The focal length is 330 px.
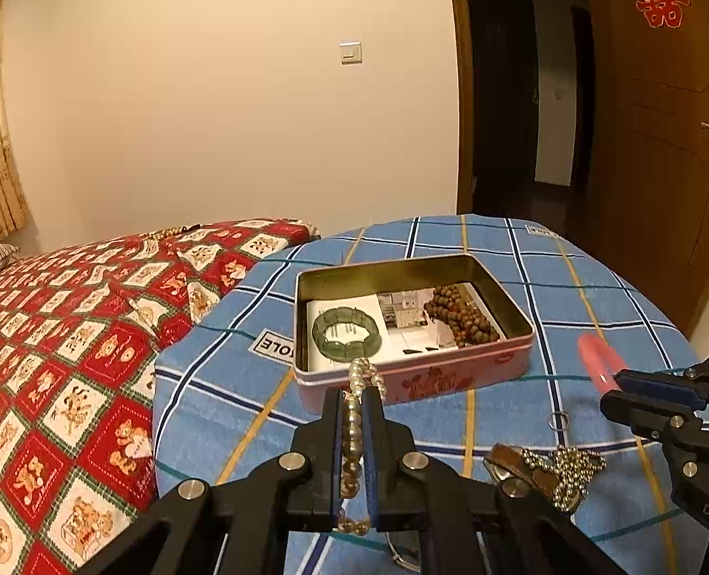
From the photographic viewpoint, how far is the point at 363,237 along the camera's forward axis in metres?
0.491

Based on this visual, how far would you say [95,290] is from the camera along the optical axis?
0.469 metres

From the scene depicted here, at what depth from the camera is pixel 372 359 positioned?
291 mm

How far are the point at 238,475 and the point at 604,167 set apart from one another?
185.6cm

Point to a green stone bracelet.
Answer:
[345, 332]

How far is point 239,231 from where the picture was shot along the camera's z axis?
0.599m

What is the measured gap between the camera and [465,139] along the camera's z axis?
4.117ft

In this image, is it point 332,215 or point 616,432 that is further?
point 332,215

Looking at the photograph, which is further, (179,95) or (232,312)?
(179,95)

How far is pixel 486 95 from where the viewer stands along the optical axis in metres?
2.299

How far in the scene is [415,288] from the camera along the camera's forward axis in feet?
1.236

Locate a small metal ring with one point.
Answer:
[559,421]

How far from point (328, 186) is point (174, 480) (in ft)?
4.619

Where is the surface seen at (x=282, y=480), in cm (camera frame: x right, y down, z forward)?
(-1.8, 4.8, 7.0)

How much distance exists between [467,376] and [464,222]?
33.7cm

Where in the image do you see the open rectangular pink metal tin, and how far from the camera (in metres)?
(420, 377), 0.235 metres

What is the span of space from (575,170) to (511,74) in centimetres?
116.3

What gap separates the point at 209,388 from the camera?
244 mm

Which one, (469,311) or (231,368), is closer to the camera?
(231,368)

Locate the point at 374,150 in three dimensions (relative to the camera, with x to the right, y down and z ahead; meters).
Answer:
(0.088, -0.600, 1.339)
